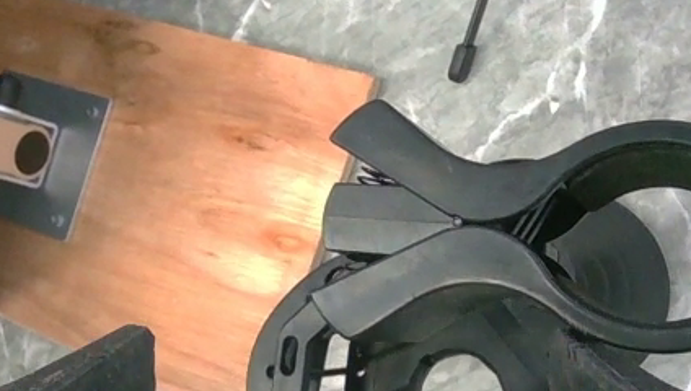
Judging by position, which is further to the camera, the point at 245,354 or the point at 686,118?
the point at 245,354

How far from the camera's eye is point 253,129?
43.8 cm

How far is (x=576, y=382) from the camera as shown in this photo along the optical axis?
122 mm

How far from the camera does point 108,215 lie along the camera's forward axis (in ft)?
1.527

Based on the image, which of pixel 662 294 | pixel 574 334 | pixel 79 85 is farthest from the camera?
pixel 79 85

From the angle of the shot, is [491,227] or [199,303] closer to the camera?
[491,227]

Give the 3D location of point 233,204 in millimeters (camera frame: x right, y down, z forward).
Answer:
(-68, 6, 434)

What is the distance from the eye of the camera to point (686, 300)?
34.9cm

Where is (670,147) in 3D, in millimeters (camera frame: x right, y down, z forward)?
(70, -10, 150)

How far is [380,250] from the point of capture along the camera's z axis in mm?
158

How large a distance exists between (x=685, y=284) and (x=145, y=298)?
31.4cm

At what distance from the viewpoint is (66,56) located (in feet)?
1.638

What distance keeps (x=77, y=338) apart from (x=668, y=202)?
36.8 centimetres

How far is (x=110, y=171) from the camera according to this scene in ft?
1.543

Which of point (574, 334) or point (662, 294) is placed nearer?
point (574, 334)

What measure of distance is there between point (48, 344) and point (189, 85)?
0.202m

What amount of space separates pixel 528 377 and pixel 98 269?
0.332m

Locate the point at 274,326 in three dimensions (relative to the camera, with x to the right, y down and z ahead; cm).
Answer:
(-2.2, 4.1, 21.8)

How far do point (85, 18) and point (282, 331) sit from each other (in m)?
0.364

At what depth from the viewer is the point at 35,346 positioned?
0.487 meters

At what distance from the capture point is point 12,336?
49.5 cm

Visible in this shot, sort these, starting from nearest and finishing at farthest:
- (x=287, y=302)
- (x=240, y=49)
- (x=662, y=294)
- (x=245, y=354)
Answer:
(x=287, y=302) < (x=662, y=294) < (x=245, y=354) < (x=240, y=49)

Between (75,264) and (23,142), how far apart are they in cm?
9.1
